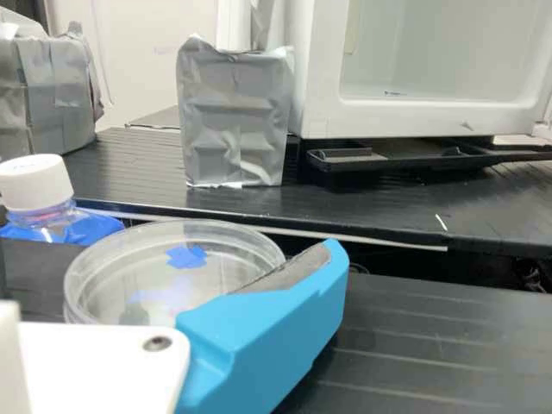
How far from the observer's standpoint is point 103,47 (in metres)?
1.023

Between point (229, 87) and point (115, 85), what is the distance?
34.53 inches

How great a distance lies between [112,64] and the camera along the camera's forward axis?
103.1 centimetres

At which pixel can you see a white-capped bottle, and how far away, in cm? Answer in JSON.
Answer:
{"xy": [37, 182], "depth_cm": 23.1}

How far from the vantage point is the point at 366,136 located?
37.3 cm

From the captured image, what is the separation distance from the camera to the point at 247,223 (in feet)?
0.940

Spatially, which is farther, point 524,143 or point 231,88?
point 524,143

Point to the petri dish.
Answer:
[113, 290]

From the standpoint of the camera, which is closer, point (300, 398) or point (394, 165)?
point (300, 398)

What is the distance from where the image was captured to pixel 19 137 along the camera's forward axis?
1.172 ft

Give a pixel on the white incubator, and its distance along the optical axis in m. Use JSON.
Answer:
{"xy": [388, 118], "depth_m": 0.375}

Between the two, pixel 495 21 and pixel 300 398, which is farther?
pixel 495 21

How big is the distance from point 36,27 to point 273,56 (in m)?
0.286

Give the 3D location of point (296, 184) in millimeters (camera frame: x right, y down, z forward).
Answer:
(16, -22, 357)

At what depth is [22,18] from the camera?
0.401 metres

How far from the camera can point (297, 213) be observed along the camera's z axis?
0.293 m

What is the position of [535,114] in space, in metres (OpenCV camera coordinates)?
(0.301, -0.109, 0.448)

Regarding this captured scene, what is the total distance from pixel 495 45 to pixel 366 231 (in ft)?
1.229

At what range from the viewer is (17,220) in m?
0.236
